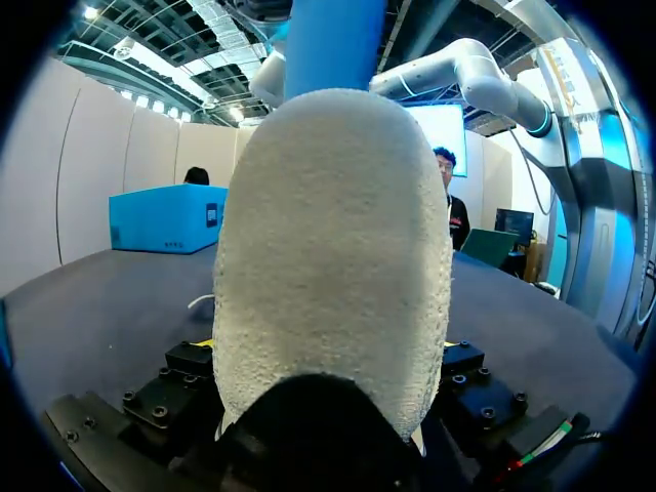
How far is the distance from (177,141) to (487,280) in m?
2.819

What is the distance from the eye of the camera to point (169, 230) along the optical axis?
0.359m

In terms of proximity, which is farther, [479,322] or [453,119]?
[453,119]

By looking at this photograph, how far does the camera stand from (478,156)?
192.4cm

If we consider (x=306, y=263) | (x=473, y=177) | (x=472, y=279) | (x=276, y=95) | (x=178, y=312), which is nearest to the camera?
(x=306, y=263)

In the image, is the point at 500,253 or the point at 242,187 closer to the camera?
the point at 242,187

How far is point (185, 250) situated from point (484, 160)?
9.565 feet

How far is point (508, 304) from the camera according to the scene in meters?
0.198

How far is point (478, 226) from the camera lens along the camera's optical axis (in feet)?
6.847

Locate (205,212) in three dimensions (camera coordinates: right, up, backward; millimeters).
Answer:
(-269, 85, -426)

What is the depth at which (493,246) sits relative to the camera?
0.762 metres

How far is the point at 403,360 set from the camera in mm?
44

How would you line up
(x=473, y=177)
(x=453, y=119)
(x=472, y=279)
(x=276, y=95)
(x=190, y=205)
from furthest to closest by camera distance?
(x=473, y=177)
(x=453, y=119)
(x=190, y=205)
(x=472, y=279)
(x=276, y=95)

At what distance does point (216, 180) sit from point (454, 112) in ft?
8.943

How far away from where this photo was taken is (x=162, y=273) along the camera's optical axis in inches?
10.35

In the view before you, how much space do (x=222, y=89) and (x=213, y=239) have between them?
18.887 ft

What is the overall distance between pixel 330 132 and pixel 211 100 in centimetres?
610.4

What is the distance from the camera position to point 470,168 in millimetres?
1947

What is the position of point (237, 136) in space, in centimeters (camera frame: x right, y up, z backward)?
(-118.3, 151.8, -242.9)

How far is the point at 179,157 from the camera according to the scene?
75.43 inches

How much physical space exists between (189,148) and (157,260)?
2.430 m

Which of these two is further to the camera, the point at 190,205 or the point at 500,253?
the point at 500,253

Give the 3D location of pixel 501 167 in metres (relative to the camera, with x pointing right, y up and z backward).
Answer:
(2.299, 1.091, -1.985)
